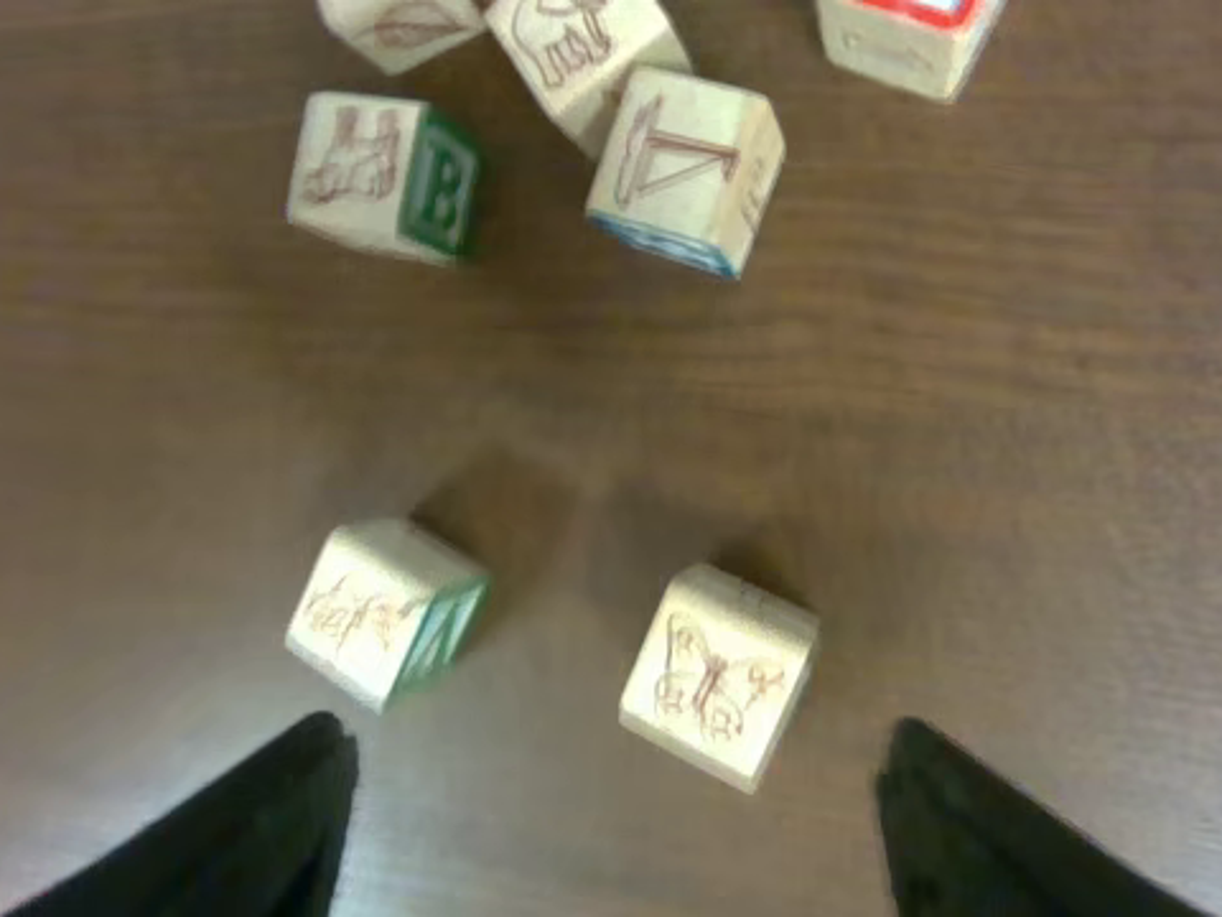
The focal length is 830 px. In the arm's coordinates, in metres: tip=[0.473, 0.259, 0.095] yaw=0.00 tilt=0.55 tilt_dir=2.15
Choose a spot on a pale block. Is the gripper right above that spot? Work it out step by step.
Pale block: pixel (724, 666)
Where the gripper would land: (728, 639)
Offset right in the picture ≈ -0.001 m
Offset up in the picture ≈ -0.005 m
Picture right, in the arm's axes = (cos(yaw), sin(yaw)) = (cos(0.00), sin(0.00)) = (1.000, 0.000)
Picture up, in the arm's axes = (-sin(yaw), cos(yaw)) = (0.000, 1.000)
Move = offset right * picture right + offset up * picture up = -0.001 * (1.000, 0.000) + (-0.005) * (0.000, 1.000) = (-0.001, -0.005) m
Goal = tip + move = (0.473, 0.259) + (-0.001, -0.005) = (0.472, 0.254) m
Length of the move = sqrt((-0.001)^2 + (-0.005)^2) = 0.005 m
Lined up (within 0.02 m)? 0.005 < 0.02, so yes
